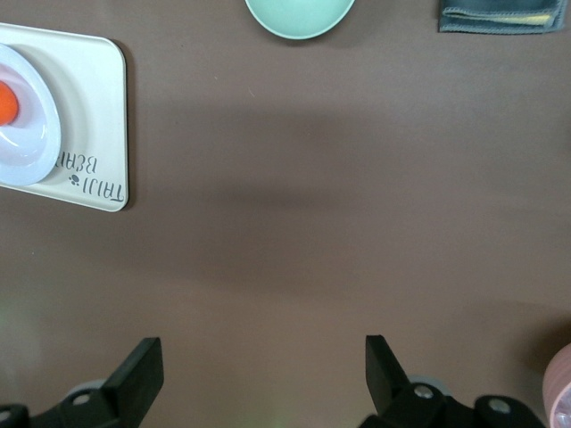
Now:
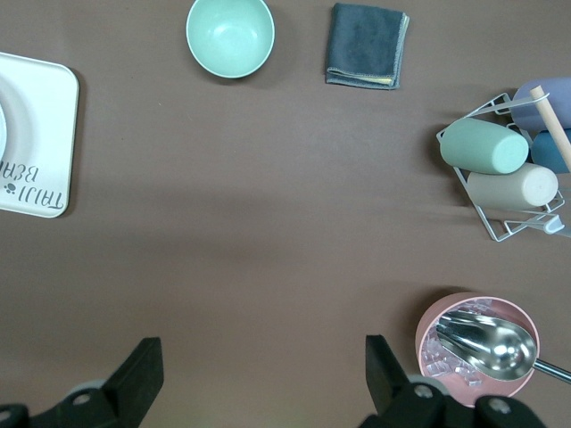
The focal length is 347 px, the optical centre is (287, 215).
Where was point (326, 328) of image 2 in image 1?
[418, 348]
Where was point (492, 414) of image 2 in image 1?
on the gripper
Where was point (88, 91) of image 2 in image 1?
[136, 66]
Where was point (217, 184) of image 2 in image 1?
[287, 175]
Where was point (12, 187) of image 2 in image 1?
[76, 179]
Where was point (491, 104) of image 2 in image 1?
out of view
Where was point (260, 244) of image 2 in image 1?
[340, 248]
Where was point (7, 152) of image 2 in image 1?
[66, 142]
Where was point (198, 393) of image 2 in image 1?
[270, 394]
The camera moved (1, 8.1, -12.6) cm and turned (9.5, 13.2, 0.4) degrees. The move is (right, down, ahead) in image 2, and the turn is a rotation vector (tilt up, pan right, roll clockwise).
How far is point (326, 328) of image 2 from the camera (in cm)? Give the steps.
Same point in image 1: (418, 348)
Lens distortion: small
With the camera's turn undone = (418, 348) rotated by (-9.5, -13.2, -0.4) degrees = (340, 408)
Disparity in y = 408 - 328 = 80 px
Pixels from centre = 408 - 215 = 193 px
Depth = (focal length · move down - pixels from centre · move ahead) / disparity = (347 · 8.1 - 193 · (-12.6)) / 80 = (2810.7 - (-2431.8)) / 80 = 5242.5 / 80 = 65.5 cm
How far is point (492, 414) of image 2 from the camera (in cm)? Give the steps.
Same point in image 1: it moves with the camera, so can't triangulate
Depth by eye ≈ 9.2 cm
